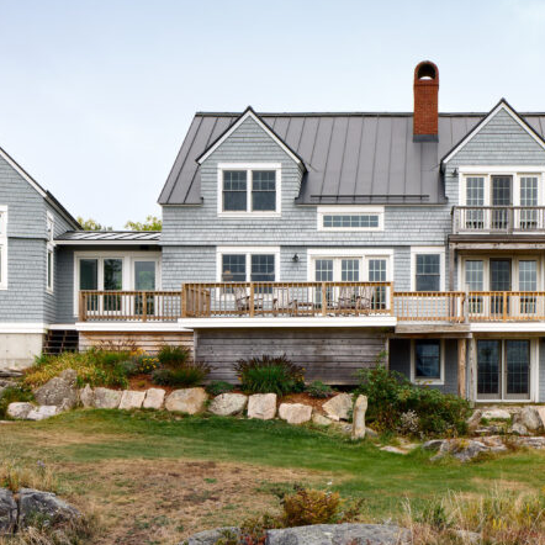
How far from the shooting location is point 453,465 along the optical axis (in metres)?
14.5

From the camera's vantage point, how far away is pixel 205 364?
21.2 m

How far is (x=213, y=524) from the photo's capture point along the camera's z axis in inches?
374

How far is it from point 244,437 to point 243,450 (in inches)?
61.0

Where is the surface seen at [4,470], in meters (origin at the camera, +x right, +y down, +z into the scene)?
(-3.61, 2.66, 9.97)

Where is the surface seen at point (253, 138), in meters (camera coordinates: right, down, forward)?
(-0.62, -4.34, 23.19)

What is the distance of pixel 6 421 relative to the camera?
1814 cm

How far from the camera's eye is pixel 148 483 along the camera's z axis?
38.2ft

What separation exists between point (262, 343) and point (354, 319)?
2.91 metres

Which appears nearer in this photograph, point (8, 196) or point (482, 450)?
point (482, 450)

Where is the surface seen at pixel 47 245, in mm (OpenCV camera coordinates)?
(-7389, -884, 23923)

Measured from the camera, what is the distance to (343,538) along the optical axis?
268 inches

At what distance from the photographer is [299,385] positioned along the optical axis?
66.0ft

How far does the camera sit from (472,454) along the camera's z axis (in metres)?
15.2

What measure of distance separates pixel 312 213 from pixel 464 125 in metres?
7.07

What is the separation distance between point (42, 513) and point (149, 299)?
15139 millimetres

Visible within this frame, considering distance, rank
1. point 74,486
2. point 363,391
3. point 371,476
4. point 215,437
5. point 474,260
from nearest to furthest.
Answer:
point 74,486 < point 371,476 < point 215,437 < point 363,391 < point 474,260

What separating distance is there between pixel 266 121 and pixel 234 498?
18.5 meters

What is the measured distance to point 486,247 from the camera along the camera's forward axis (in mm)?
22064

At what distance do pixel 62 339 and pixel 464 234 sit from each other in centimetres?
1351

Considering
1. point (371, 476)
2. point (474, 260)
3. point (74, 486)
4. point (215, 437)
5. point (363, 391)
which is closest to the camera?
point (74, 486)

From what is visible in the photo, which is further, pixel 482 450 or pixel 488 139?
pixel 488 139
